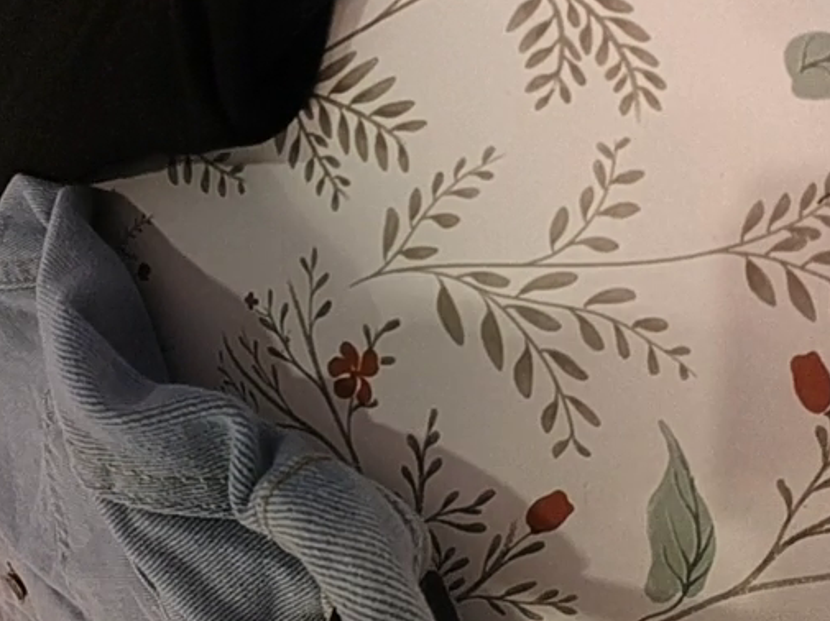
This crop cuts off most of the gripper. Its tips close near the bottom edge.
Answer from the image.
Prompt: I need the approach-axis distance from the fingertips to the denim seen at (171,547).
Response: The denim seen at (171,547): 0.7 in.

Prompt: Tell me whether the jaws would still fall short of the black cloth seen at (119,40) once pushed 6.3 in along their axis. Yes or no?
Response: No.

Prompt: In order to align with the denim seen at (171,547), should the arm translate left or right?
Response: My answer: left.

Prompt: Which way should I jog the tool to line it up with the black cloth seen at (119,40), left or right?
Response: Left!

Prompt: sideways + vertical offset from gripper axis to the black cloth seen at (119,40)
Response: Move the gripper 2.7 in left and 3.8 in up.

